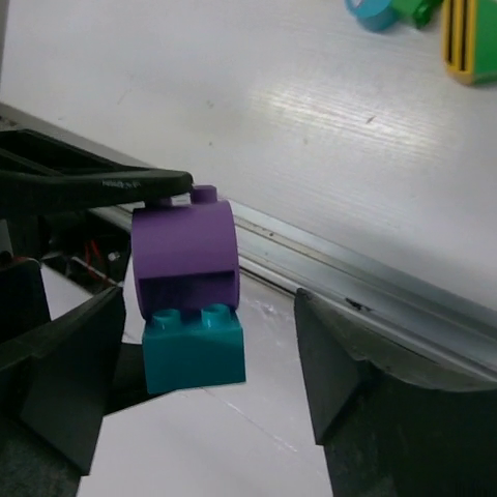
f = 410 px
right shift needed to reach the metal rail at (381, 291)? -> yes
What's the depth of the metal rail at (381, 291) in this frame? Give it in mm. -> 353
